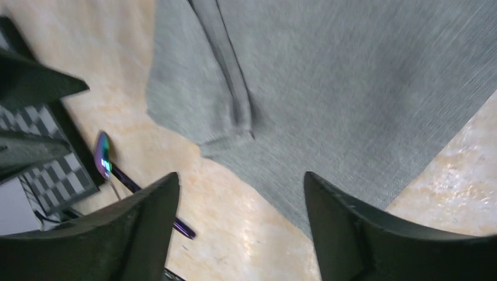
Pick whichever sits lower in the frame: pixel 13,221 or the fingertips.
Pixel 13,221.
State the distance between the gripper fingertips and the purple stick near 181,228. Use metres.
0.240m.
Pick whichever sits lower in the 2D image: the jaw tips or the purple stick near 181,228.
The purple stick near 181,228.
